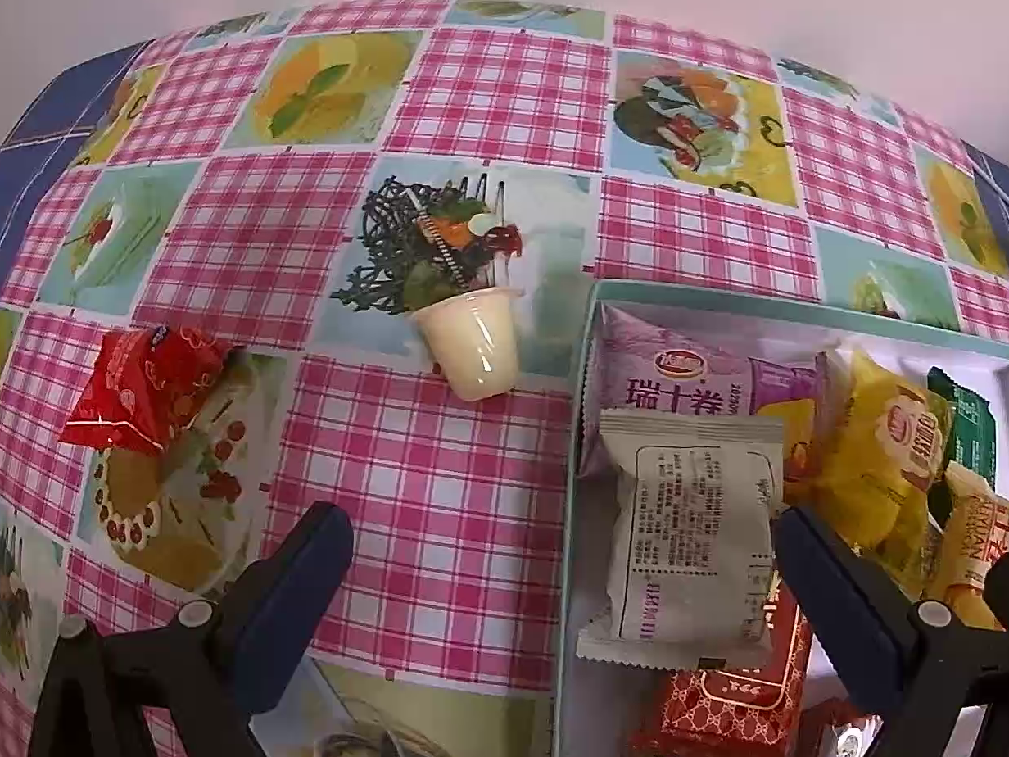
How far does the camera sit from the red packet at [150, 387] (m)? 0.143 m
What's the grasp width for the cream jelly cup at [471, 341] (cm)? 3.3 cm
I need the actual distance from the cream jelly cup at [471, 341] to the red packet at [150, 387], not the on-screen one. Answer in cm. 12.8 cm
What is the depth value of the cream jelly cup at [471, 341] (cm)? 17.9 cm
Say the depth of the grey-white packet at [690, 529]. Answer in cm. 14.5 cm
